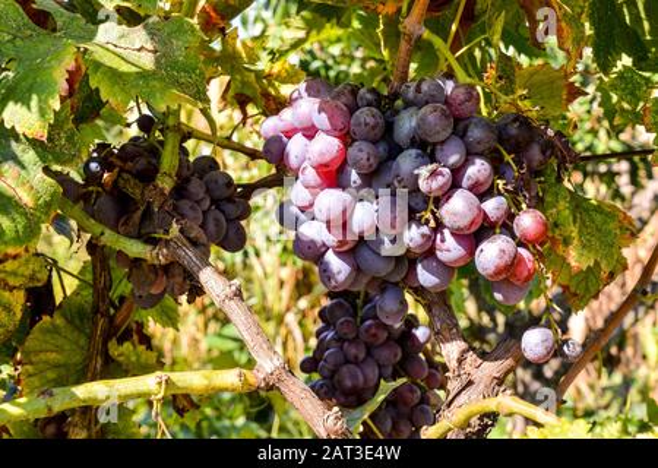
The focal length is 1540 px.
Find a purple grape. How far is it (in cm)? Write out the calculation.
Position in the image: (496, 258)
Endpoints: (486, 277), (506, 236)
Apparent span = √((506 − 486)² + (277 − 236)²) = 46 px
Actual span ≈ 2.2 cm
Distance from the camera = focal length × actual span / apparent span = 1540 × 2.2 / 46 = 73.7 cm
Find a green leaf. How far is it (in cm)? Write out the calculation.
Position in the image: (584, 242)
Endpoints: (553, 171), (595, 294)
Apparent span = √((595 − 553)² + (294 − 171)²) = 130 px
Actual span ≈ 6.7 cm
Distance from the camera = focal length × actual span / apparent span = 1540 × 6.7 / 130 = 79.4 cm
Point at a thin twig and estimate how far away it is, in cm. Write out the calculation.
Position in the image: (487, 408)
Endpoints: (423, 429), (551, 413)
Apparent span = √((551 − 423)² + (429 − 413)²) = 129 px
Actual span ≈ 6.1 cm
Distance from the camera = focal length × actual span / apparent span = 1540 × 6.1 / 129 = 72.8 cm
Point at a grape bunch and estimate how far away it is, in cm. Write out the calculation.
Position in the image: (410, 187)
Endpoints: (263, 149), (547, 223)
Apparent span = √((547 − 263)² + (223 − 149)²) = 293 px
Actual span ≈ 14.5 cm
Distance from the camera = focal length × actual span / apparent span = 1540 × 14.5 / 293 = 76.2 cm
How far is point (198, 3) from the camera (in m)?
0.850
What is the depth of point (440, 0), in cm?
83.3
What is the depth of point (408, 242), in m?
0.757
